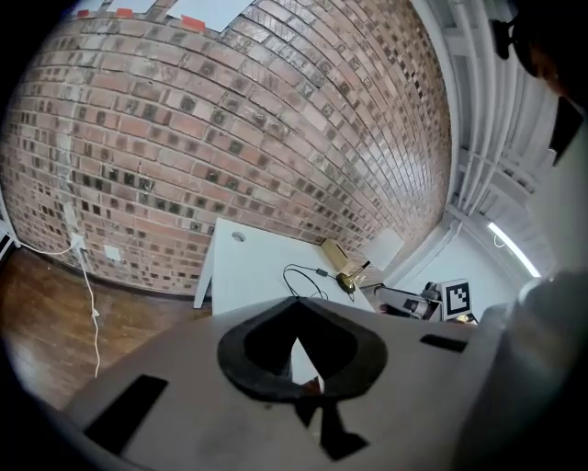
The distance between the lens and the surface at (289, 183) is 57.5 cm.
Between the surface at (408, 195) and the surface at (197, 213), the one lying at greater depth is the surface at (408, 195).
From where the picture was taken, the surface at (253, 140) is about 41.6 cm away.
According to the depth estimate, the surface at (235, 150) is 41.5 cm from the camera.
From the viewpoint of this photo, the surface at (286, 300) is 10.5 cm away.
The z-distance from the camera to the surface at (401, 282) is 280.9 cm.
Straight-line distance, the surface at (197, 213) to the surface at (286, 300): 56.2 cm.
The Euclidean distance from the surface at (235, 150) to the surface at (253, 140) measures 6.9 cm.
